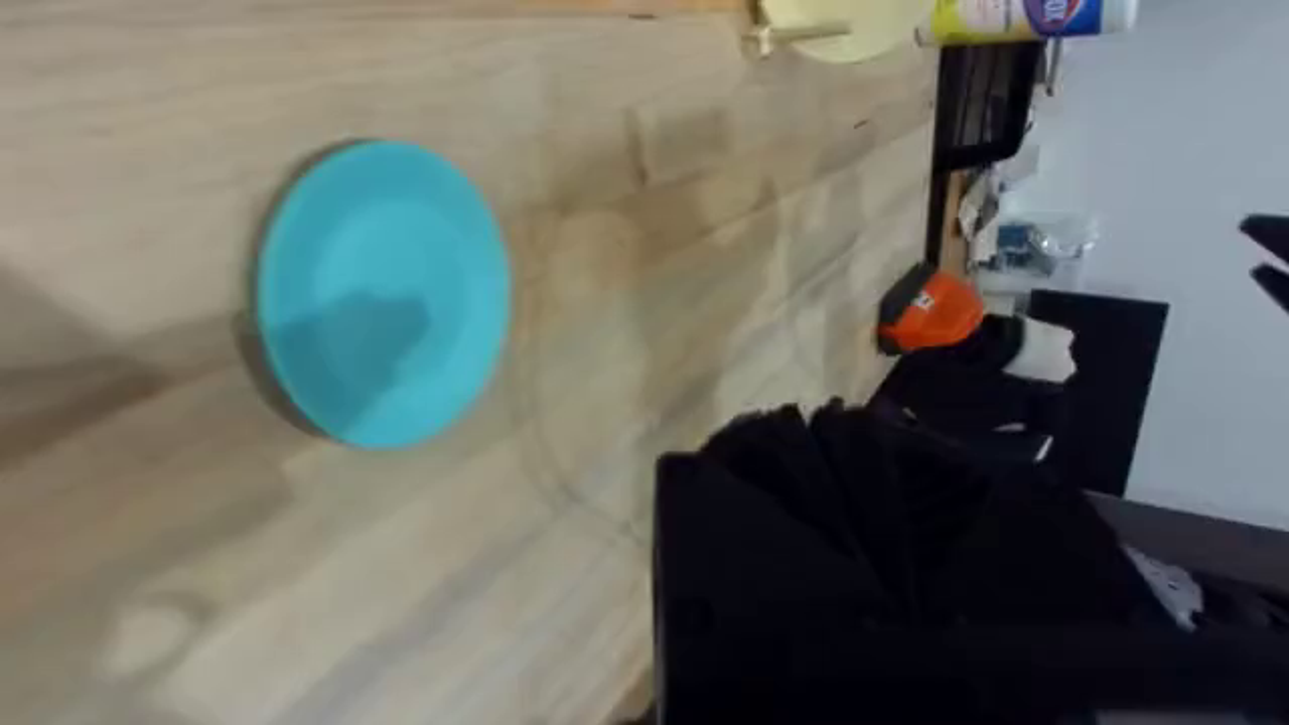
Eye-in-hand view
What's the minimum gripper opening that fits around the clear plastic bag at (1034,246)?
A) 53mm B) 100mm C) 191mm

C)

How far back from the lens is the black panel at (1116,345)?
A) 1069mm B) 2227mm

B)

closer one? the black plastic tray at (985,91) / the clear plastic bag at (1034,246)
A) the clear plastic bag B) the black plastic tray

B)

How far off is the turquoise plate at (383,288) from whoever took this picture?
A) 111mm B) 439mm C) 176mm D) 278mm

D)

